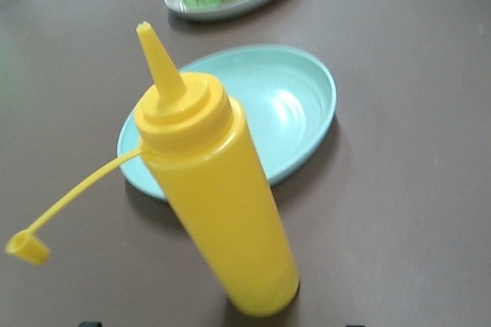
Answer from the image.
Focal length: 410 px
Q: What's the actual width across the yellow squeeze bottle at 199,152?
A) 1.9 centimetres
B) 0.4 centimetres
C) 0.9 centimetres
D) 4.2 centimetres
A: D)
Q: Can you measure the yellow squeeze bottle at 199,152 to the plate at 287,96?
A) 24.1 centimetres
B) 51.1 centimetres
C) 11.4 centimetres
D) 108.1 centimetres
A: A)
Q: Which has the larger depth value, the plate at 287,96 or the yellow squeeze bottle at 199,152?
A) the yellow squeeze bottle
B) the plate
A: B)
